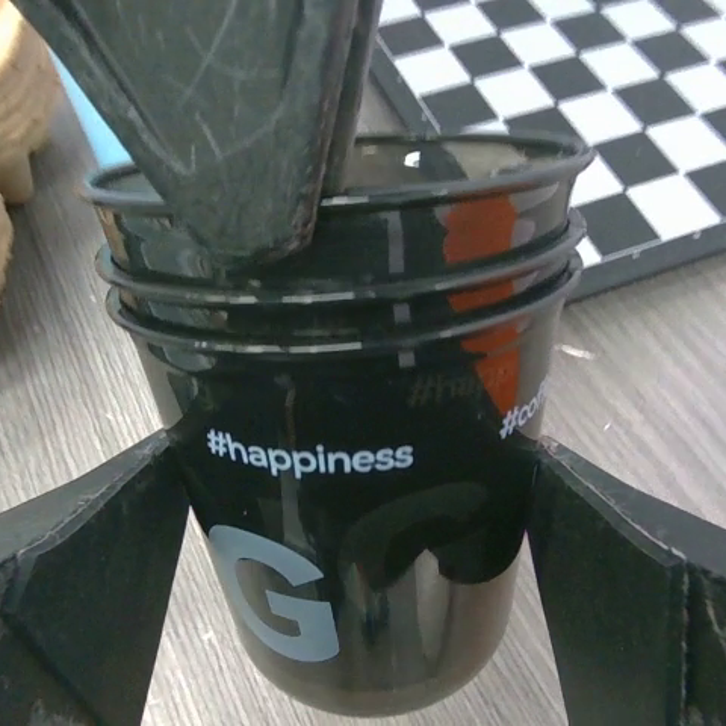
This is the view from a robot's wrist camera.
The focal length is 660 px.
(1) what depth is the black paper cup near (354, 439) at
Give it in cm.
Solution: 9.8 cm
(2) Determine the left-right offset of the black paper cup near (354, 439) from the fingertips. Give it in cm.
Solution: right by 0.1 cm
